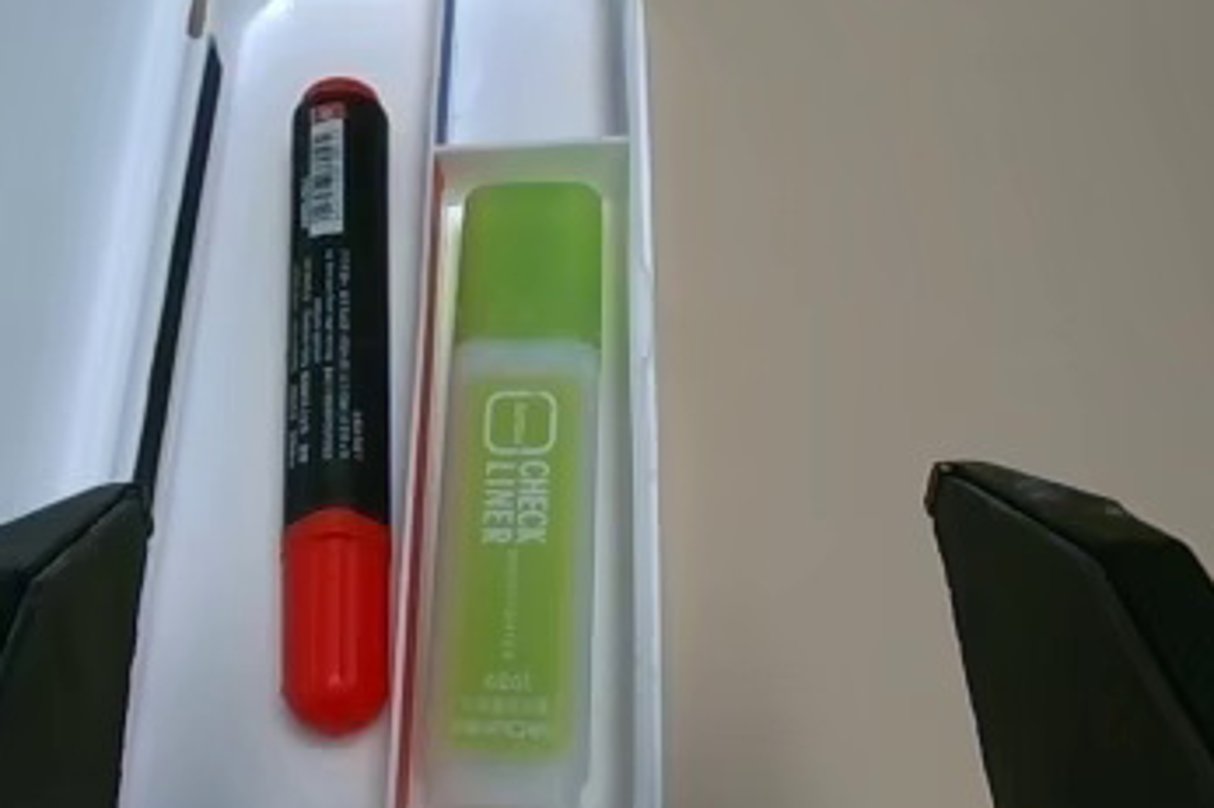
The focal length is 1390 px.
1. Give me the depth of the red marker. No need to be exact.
21cm
